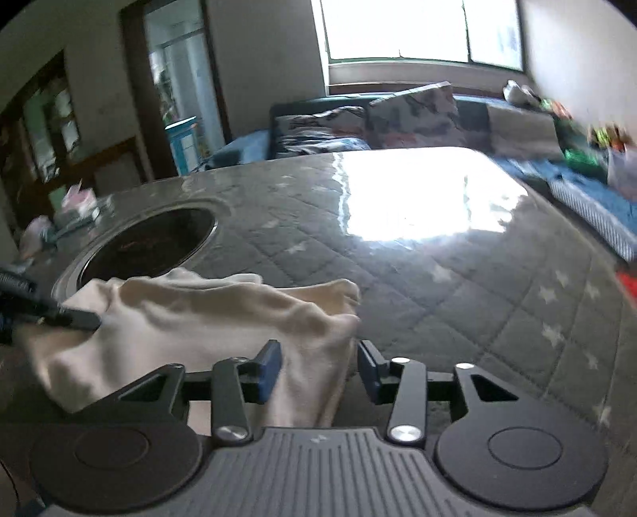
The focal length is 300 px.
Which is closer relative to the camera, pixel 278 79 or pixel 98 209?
pixel 98 209

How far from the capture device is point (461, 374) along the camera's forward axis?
7.9 cm

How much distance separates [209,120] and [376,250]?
451.5 centimetres

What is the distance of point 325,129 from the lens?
5.794 ft

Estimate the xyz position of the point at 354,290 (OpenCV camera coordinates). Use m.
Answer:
(0.026, 0.011, 0.219)

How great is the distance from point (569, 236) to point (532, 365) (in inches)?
8.82

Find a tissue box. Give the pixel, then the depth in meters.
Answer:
(79, 199), 0.571 meters

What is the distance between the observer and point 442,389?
3.28 inches

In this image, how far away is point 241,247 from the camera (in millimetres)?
320

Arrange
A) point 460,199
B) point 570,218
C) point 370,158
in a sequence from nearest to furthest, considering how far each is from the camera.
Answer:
point 460,199 < point 370,158 < point 570,218

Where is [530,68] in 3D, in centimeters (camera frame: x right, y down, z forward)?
(208.7, -206.5, 180.5)

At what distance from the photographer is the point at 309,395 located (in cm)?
13.6

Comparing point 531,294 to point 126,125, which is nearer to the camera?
point 531,294

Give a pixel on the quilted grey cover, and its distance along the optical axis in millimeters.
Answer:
(457, 287), 226 millimeters

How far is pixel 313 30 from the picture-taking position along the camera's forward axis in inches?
61.48

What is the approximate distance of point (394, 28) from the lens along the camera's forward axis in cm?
196.0

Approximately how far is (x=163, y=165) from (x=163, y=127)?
0.365m

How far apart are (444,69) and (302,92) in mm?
1380

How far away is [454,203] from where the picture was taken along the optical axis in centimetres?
34.9
